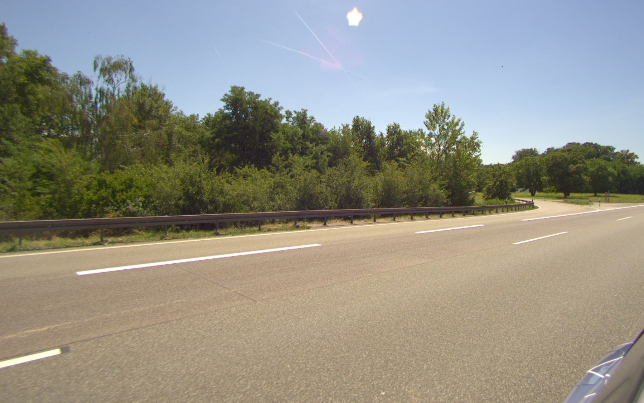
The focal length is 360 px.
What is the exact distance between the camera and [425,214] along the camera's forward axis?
25508 mm

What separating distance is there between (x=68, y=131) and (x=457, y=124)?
106 ft

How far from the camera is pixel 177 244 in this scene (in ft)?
35.2

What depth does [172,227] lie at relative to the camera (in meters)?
13.8

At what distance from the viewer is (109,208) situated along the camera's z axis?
1452 cm

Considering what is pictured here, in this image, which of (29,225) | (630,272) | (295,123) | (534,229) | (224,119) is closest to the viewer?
(630,272)

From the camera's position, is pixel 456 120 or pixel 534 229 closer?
pixel 534 229

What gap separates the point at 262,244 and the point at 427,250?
15.2 ft

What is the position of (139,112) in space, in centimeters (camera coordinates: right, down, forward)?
(-1749, -823, 3360)

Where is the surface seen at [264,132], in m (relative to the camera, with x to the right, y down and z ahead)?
(-6.04, -7.02, 37.27)

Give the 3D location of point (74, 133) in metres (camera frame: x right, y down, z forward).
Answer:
(-18.27, -4.81, 25.81)

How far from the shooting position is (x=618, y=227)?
16510 mm

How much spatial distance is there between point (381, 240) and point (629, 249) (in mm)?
6652

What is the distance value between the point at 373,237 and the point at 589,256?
5.88 metres

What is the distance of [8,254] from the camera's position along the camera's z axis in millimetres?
8668

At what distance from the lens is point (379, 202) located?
25233 millimetres

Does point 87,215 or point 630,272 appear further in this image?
point 87,215

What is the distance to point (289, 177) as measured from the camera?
22.2m

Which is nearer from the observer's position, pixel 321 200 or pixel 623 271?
pixel 623 271

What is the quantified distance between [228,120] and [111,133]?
1228 centimetres

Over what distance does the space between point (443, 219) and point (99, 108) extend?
25564mm

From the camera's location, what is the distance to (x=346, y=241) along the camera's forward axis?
11379mm

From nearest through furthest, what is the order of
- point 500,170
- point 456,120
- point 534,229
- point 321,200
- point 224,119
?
point 534,229 < point 321,200 < point 456,120 < point 224,119 < point 500,170
